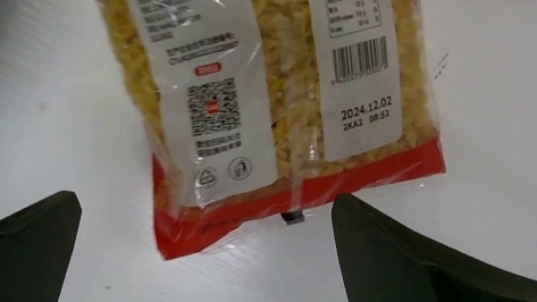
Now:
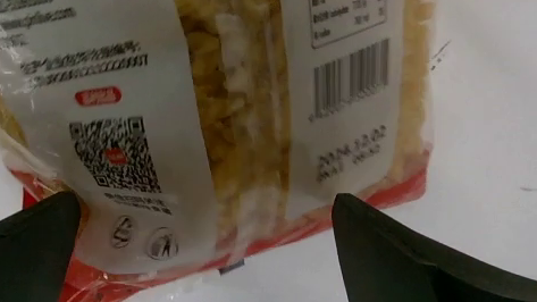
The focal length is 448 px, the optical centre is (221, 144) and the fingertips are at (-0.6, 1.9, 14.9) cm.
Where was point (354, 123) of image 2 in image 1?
[366, 90]
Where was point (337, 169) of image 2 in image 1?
[358, 123]
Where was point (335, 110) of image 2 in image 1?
[350, 79]
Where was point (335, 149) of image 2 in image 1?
[354, 107]
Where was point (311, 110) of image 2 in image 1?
[333, 77]
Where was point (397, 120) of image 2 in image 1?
[401, 96]
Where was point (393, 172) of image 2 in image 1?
[406, 137]
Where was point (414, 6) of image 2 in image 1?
[406, 22]
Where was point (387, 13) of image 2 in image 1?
[381, 20]
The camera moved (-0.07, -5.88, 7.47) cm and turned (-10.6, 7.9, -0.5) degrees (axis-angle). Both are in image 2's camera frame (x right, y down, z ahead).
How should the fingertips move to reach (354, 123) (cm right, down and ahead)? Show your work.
Match in image 1: (366, 90)
Lens distortion: small
With the camera's turn undone = (366, 90) rotated by (10.6, -7.9, 0.5) degrees = (305, 7)
Disparity in y = 7 − 123 = -116 px
Pixels from centre = 7 − 144 = -137 px
Depth = (focal length × move down − pixels from centre × move ahead) / disparity = (448 × (-5.88) − (-137) × 7.47) / (-116) = (-2634.24 − (-1023.39)) / (-116) = -1610.85 / (-116) = 13.9 cm
Right of the camera = (x − centre x) × depth / focal length = (354 − 221) × 13.9 / 448 = 4.1 cm
Down from the camera = (y − centre y) × depth / focal length = (123 − 144) × 13.9 / 448 = -0.7 cm
From the fingertips = (right, down, depth) − fingertips = (4.1, -0.7, 13.9) − (-0.6, 1.9, 14.9) = (4.7, -2.6, -1.0) cm
Between the fingers? no
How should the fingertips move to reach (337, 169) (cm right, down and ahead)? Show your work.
Match in image 1: (358, 123)
Lens distortion: small
With the camera's turn undone = (358, 123) rotated by (10.6, -7.9, 0.5) degrees = (296, 41)
Disparity in y = 41 − 169 = -128 px
Pixels from centre = 41 − 144 = -103 px
Depth = (focal length × move down − pixels from centre × move ahead) / disparity = (448 × (-5.88) − (-103) × 7.47) / (-128) = (-2634.24 − (-769.41)) / (-128) = -1864.83 / (-128) = 14.6 cm
Right of the camera = (x − centre x) × depth / focal length = (337 − 221) × 14.6 / 448 = 3.8 cm
Down from the camera = (y − centre y) × depth / focal length = (169 − 144) × 14.6 / 448 = 0.8 cm
From the fingertips = (right, down, depth) − fingertips = (3.8, 0.8, 14.6) − (-0.6, 1.9, 14.9) = (4.4, -1.1, -0.3) cm
Between the fingers? maybe
